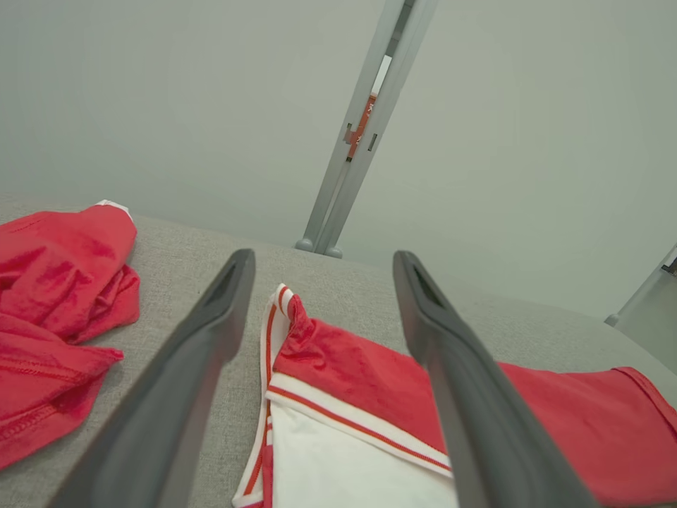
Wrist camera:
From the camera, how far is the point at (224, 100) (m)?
0.596

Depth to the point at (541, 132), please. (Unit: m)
0.744

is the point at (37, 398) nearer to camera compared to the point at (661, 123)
yes

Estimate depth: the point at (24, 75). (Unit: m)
0.510

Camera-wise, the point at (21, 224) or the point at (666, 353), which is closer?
point at (21, 224)

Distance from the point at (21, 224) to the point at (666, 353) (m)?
2.527

